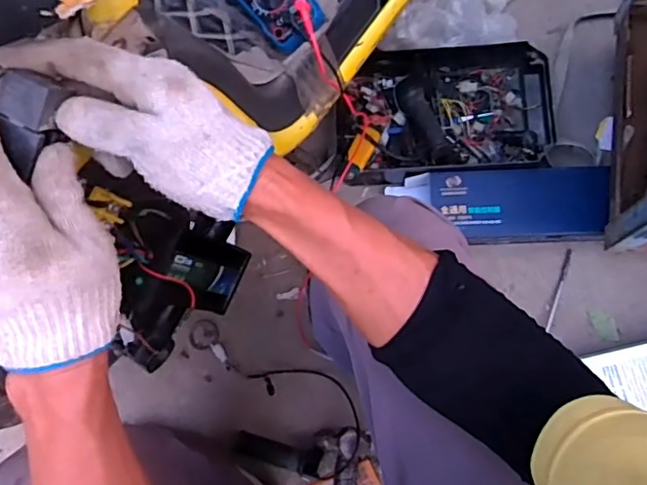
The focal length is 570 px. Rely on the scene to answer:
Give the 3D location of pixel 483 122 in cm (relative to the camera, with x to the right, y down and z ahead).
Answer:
(26.7, -19.9, 92.0)

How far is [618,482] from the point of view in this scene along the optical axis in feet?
0.950

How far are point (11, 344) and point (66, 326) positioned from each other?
34 mm

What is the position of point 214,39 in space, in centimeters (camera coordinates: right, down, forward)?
(-11.4, -21.6, 61.5)

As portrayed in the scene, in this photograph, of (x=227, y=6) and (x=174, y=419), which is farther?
(x=174, y=419)

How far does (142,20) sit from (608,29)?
31.28 inches

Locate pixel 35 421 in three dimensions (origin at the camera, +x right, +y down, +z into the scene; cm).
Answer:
(-18.0, 11.2, 37.0)

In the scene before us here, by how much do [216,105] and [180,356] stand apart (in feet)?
2.122

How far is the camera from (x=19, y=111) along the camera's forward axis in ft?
1.123

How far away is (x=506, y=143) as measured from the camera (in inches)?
35.06

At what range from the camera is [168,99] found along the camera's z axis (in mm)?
342

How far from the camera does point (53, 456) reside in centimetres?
36.6

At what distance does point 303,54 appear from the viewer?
0.626 m

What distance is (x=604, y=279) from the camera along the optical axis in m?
0.874

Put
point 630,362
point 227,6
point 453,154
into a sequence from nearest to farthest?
point 227,6
point 630,362
point 453,154

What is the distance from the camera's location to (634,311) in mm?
863

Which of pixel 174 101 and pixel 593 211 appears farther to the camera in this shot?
pixel 593 211

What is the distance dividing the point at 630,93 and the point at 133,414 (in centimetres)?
90.9

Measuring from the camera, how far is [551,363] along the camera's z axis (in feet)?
1.230

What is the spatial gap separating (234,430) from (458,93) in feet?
2.165

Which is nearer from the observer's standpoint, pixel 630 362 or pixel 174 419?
pixel 630 362

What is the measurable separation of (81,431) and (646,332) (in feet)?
2.679

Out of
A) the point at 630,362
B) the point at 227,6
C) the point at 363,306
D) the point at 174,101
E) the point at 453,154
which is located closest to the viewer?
the point at 174,101
